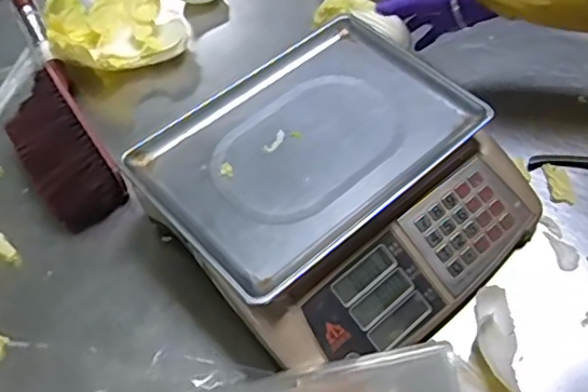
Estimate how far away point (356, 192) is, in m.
0.628
